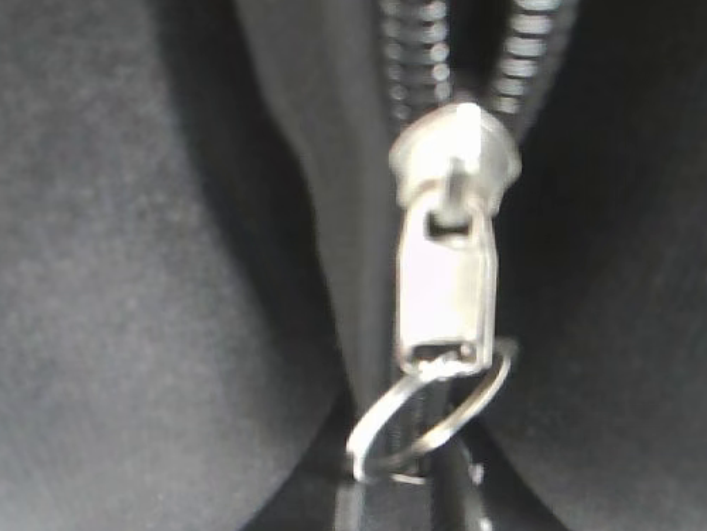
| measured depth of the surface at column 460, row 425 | 10.2 cm |
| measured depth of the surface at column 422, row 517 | 12.5 cm |
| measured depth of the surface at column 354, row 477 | 9.3 cm |
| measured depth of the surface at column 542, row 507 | 8.3 cm |
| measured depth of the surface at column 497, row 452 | 9.5 cm |
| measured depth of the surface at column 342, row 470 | 9.3 cm |
